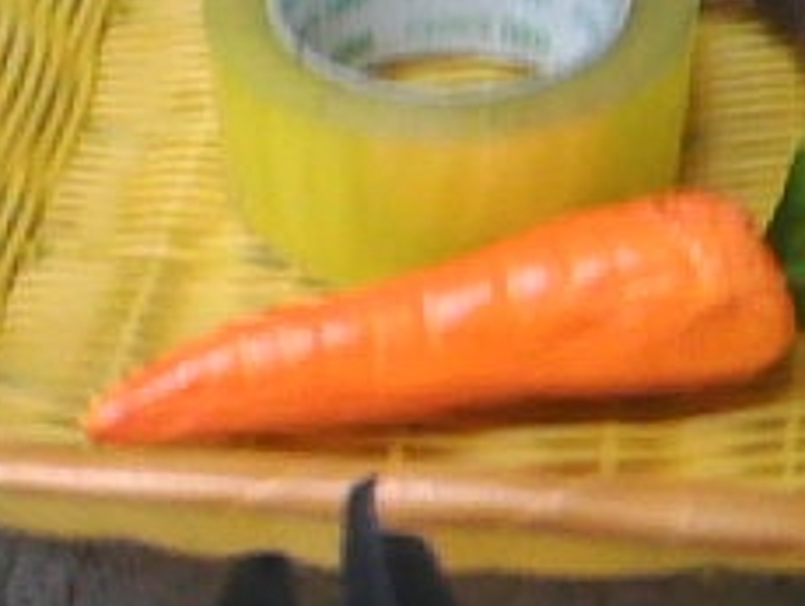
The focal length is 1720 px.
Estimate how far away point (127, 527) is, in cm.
31.1
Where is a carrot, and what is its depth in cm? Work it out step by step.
Position in the image: (649, 292)
Endpoints: (127, 375), (780, 275)
Size in pixels = √((780 − 127)² + (375 − 275)²) = 661 px
Physical size ≈ 12.8 cm
Depth = focal length × physical size / size in pixels = 1720 × 12.8 / 661 = 33.3 cm
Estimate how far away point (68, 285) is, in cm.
38.3
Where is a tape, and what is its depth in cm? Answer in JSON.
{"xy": [446, 47], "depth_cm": 43.7}
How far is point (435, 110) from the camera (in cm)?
34.9
